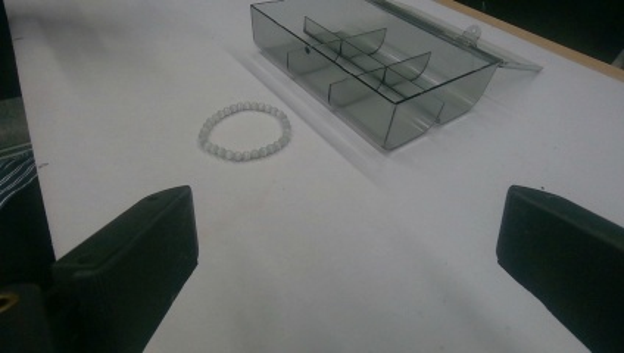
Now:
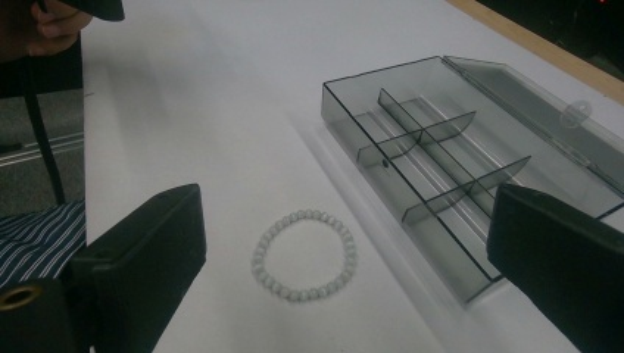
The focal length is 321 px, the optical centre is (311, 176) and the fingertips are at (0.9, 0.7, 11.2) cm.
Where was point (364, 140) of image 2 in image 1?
[289, 40]
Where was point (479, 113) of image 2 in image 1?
[388, 32]
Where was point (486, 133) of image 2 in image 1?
[397, 50]
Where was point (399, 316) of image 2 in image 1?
[332, 164]
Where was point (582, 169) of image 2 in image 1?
[465, 50]
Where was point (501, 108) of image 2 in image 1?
[403, 19]
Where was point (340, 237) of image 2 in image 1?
[276, 119]
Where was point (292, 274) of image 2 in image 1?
[234, 142]
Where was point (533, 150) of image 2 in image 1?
[431, 47]
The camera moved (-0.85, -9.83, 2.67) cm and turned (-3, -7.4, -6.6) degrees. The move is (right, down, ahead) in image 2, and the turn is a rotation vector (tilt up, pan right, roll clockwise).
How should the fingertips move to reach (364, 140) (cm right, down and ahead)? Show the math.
Same point in image 1: (289, 40)
Lens distortion: small
With the camera's turn undone = (289, 40) rotated by (3, 7.4, 6.6) degrees = (348, 20)
Parallax in y = 20 − 140 = -120 px
Pixels from centre = 20 − 176 = -156 px
Depth = (focal length × move down − pixels from centre × move ahead) ÷ parallax = (321 × (-9.83) − (-156) × 2.67) ÷ (-120) = (-3155.43 − (-416.52)) ÷ (-120) = -2738.91 ÷ (-120) = 22.8 cm
Right of the camera = (x − centre x) × depth ÷ focal length = (364 − 311) × 22.8 ÷ 321 = 3.8 cm
Down from the camera = (y − centre y) × depth ÷ focal length = (140 − 176) × 22.8 ÷ 321 = -2.6 cm
Offset = (right, down, depth) − fingertips = (3.8, -2.6, 22.8) − (0.9, 0.7, 11.2) = (2.9, -3.3, 11.6) cm
Would the fingertips close on that exact spot? no
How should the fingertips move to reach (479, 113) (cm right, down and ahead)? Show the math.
Same point in image 1: (388, 32)
Lens distortion: small
With the camera's turn undone = (388, 32) rotated by (3, 7.4, 6.6) degrees = (455, 17)
Parallax in y = 17 − 113 = -96 px
Pixels from centre = 17 − 176 = -159 px
Depth = (focal length × move down − pixels from centre × move ahead) ÷ parallax = (321 × (-9.83) − (-159) × 2.67) ÷ (-96) = (-3155.43 − (-424.53)) ÷ (-96) = -2730.9 ÷ (-96) = 28.4 cm
Right of the camera = (x − centre x) × depth ÷ focal length = (479 − 311) × 28.4 ÷ 321 = 14.9 cm
Down from the camera = (y − centre y) × depth ÷ focal length = (113 − 176) × 28.4 ÷ 321 = -5.6 cm
Offset = (right, down, depth) − fingertips = (14.9, -5.6, 28.4) − (0.9, 0.7, 11.2) = (14.0, -6.3, 17.2) cm
Would the fingertips close on that exact spot? no
